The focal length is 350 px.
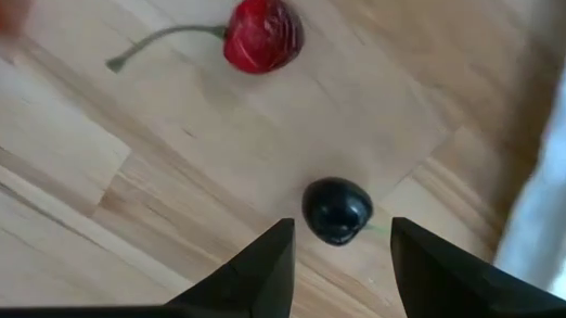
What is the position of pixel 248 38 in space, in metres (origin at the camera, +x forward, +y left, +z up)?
(0.103, 0.009, 0.034)

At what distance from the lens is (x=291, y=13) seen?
0.11 meters

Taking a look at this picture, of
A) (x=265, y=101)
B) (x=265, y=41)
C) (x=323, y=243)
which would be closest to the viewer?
(x=265, y=41)

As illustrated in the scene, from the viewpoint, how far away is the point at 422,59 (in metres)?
0.11

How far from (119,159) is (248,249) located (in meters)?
0.09

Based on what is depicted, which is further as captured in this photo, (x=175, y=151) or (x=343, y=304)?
(x=343, y=304)

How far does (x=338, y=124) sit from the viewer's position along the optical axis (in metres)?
0.13

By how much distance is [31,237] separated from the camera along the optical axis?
0.17 m

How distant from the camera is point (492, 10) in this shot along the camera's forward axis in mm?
105

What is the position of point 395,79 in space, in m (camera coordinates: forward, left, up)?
(0.118, -0.038, 0.027)

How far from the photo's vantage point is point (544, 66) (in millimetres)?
109

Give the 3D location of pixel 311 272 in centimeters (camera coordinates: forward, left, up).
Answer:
(15.7, -1.3, -5.2)

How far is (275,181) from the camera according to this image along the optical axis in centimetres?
14.1

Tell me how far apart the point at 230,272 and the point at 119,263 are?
4.83 inches

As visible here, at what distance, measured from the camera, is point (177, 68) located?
12.8 cm

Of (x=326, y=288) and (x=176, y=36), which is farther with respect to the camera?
(x=326, y=288)

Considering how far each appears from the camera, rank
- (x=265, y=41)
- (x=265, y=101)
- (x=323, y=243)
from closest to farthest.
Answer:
(x=265, y=41) → (x=265, y=101) → (x=323, y=243)

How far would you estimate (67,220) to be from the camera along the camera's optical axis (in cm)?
16.4

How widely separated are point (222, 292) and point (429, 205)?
101 millimetres

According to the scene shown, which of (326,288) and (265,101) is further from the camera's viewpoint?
(326,288)

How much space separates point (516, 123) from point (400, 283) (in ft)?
0.24

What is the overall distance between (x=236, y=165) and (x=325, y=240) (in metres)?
0.04

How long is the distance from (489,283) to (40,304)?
214 millimetres
